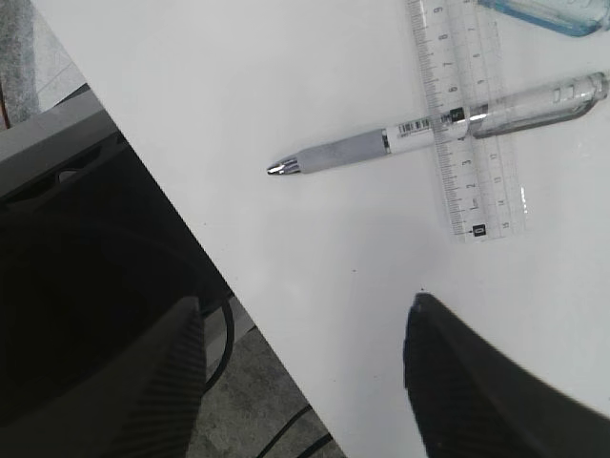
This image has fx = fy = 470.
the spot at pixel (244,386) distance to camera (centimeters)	125
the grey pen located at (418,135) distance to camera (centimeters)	19
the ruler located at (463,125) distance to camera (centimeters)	19
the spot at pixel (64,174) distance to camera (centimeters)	58
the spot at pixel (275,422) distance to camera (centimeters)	127
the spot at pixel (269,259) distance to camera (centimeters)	23
